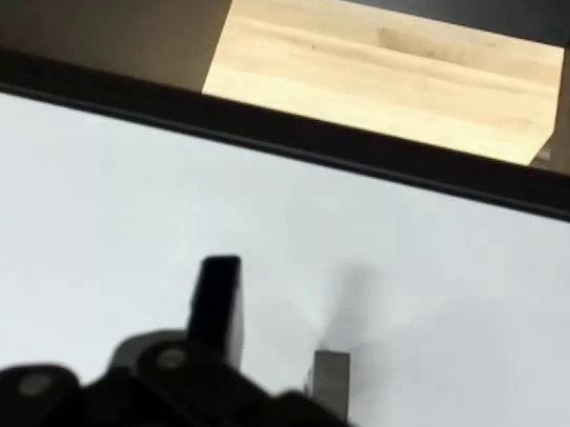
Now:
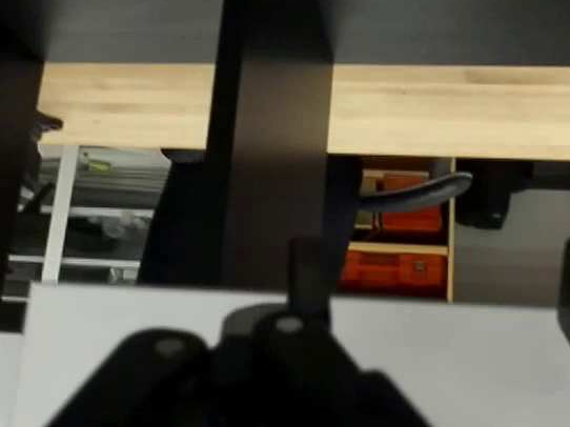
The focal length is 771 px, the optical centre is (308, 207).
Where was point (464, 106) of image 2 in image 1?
[373, 79]
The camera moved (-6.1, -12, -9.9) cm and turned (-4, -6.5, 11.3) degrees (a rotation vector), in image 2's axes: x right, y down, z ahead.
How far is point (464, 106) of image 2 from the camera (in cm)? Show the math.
Same point in image 1: (373, 79)
Lens distortion: small
With the camera's turn undone = (373, 79) rotated by (4, 6.5, -11.3) degrees = (431, 2)
Shift in y = 2 - 106 = -104 px
Pixels from centre = 2 - 207 = -205 px
Depth = (focal length · move down - pixels from centre · move ahead) / shift = (771 · (-12) - (-205) · (-9.9)) / (-104) = (-9252 - 2029.5) / (-104) = -11281.5 / (-104) = 108.5 cm
